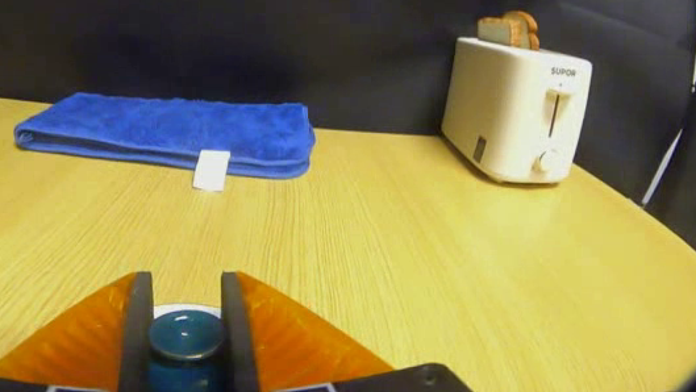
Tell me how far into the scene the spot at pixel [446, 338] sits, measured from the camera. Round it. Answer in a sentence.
That's 26 centimeters.
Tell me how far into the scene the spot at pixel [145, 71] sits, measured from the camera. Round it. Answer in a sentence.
That's 52 centimeters.
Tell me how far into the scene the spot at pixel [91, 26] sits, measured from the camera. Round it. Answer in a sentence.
That's 46 centimeters.
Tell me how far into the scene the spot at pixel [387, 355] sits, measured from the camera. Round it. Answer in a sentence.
That's 24 centimeters.
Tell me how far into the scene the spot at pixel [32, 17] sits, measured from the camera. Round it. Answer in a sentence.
That's 42 centimeters.
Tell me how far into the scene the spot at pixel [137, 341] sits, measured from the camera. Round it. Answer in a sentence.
That's 10 centimeters.
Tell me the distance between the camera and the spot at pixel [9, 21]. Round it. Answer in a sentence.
Its depth is about 41 centimeters.
